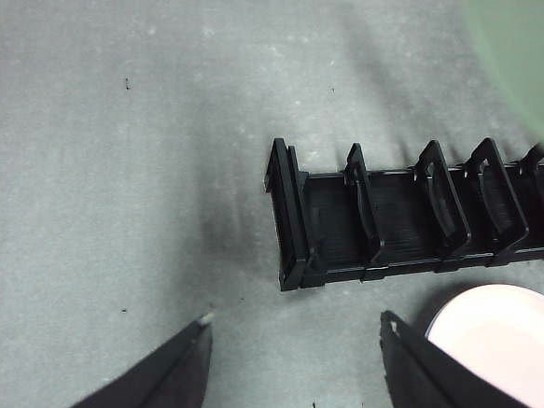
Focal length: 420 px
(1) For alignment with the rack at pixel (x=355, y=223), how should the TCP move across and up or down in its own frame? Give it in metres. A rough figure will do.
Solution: 0.06 m right; 0.08 m down
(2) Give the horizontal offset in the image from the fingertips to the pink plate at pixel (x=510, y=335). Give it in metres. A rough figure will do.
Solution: 0.21 m right
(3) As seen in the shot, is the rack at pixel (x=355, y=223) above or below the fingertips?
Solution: above
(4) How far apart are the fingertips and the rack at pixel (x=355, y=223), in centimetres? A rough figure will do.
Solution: around 31 cm
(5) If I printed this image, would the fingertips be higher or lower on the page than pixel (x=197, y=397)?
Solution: higher
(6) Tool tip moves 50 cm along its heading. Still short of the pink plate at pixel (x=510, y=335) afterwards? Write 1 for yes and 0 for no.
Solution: 0
